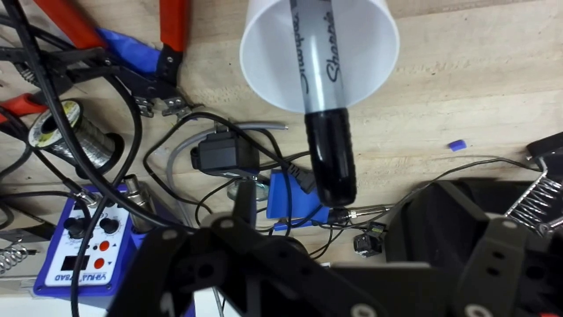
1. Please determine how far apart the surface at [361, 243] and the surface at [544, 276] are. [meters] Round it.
0.46 meters
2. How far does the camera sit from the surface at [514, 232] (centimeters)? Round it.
11 centimeters
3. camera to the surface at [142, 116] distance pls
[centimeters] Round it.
31 centimeters
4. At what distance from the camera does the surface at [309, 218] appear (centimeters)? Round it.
42 centimeters
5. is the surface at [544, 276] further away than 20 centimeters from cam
no
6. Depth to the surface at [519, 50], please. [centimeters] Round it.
25 centimeters
